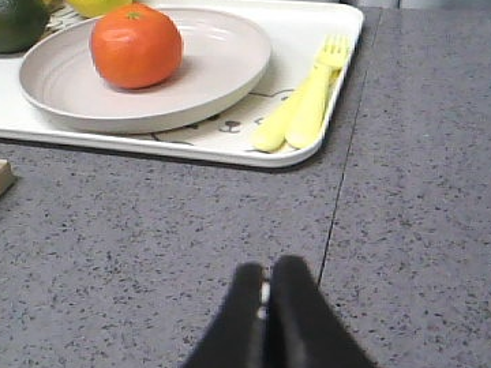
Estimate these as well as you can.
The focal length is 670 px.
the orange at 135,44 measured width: 7 centimetres
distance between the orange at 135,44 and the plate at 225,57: 10 centimetres
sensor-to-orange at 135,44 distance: 50 centimetres
